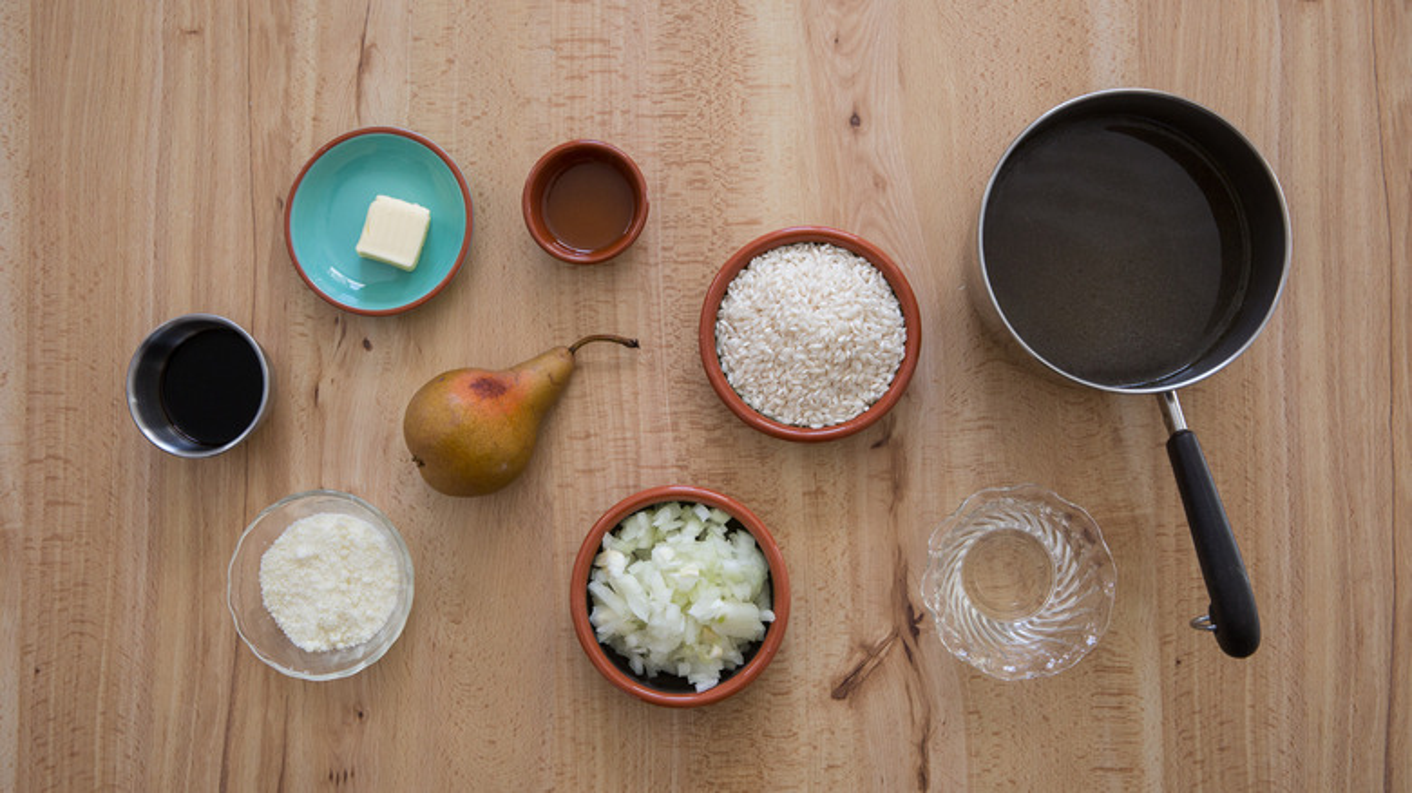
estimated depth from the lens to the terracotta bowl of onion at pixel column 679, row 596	59.2 cm
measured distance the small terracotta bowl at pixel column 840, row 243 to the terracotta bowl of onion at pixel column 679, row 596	21.3 cm
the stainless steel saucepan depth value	59.2 cm
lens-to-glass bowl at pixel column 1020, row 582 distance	63.7 cm
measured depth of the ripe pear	58.7 cm
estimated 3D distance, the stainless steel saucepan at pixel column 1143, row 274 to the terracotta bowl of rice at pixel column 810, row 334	18.3 cm
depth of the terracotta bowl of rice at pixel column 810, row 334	58.7 cm
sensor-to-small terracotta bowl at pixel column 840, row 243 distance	61.0 cm
